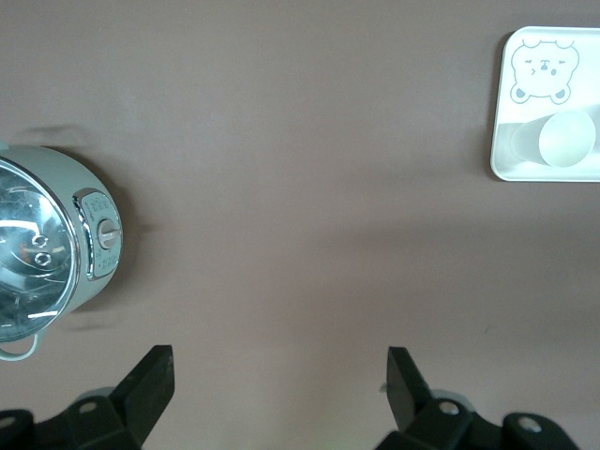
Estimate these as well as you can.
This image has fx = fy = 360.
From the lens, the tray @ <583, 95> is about 550mm away.
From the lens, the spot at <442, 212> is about 581mm away.
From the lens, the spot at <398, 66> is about 533mm away.
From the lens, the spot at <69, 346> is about 604mm away.
